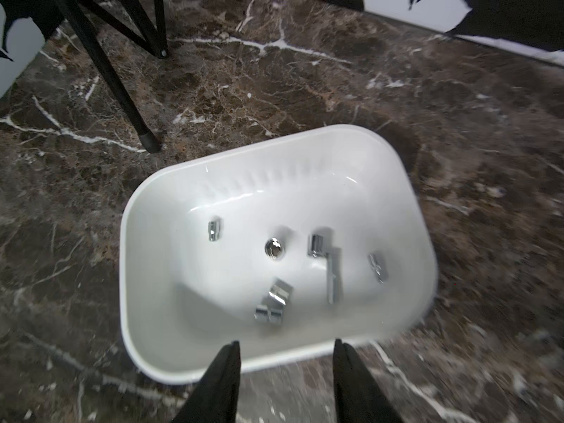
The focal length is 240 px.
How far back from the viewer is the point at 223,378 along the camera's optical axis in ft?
0.236

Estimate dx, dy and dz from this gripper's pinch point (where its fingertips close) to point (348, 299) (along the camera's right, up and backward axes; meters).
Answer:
(0.063, -0.027, -0.134)

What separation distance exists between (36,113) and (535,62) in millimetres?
659

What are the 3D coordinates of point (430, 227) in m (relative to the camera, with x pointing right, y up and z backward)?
(0.153, -0.016, -0.243)

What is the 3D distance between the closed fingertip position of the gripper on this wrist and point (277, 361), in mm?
87

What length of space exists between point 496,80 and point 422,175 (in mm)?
150

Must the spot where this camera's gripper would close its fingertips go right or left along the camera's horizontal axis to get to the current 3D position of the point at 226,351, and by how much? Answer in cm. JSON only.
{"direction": "left", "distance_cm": 2.1}

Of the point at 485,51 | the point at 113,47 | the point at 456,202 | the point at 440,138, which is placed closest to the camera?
the point at 456,202

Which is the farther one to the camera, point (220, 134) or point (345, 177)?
point (220, 134)

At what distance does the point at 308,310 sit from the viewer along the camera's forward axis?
0.753 ft

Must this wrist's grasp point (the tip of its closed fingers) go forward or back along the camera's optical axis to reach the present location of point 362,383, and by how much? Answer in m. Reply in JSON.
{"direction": "back", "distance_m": 0.025}

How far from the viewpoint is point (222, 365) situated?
0.254ft

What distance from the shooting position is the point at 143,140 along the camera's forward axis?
284mm

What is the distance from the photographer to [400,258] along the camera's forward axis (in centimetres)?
20.9

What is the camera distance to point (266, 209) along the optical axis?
0.259 metres

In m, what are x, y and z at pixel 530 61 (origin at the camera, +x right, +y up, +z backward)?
(0.298, 0.167, -0.285)

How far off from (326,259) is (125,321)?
178 mm

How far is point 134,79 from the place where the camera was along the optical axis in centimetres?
34.2

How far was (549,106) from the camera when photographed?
0.873 ft

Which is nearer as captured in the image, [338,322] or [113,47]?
[338,322]

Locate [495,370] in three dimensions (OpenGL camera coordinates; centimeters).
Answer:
(18.8, -13.1, -20.5)

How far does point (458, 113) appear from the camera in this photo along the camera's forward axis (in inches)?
10.84

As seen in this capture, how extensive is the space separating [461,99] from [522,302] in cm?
21.1

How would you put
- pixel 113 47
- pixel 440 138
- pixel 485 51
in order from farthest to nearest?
pixel 113 47 > pixel 485 51 > pixel 440 138

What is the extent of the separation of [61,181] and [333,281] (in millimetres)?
359

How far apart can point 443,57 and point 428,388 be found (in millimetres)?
346
